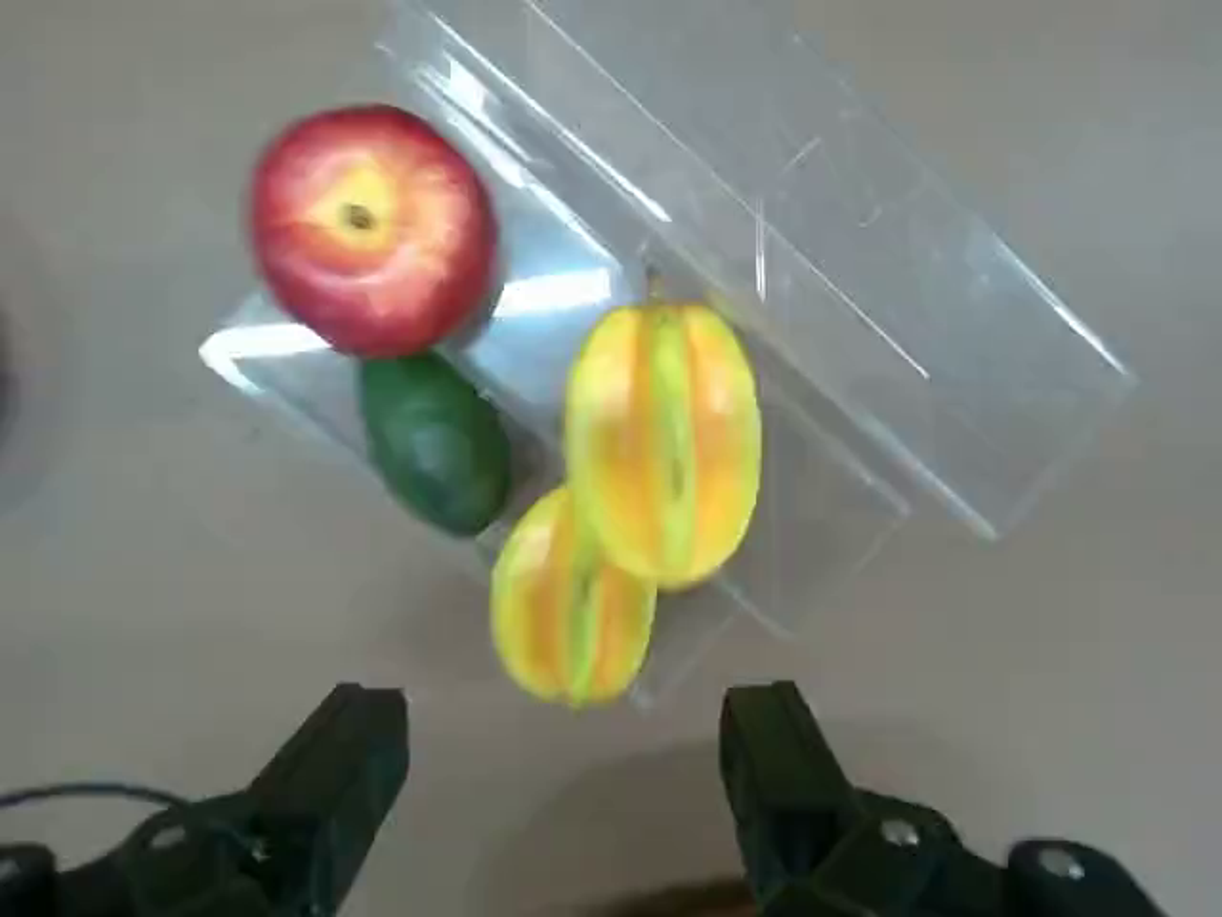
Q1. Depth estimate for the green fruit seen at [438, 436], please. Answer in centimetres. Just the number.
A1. 30.7

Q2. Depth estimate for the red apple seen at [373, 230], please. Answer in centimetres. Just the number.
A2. 22.0

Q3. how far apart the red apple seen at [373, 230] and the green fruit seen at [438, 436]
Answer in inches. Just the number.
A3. 4.1

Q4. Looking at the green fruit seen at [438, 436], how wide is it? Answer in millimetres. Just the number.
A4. 54

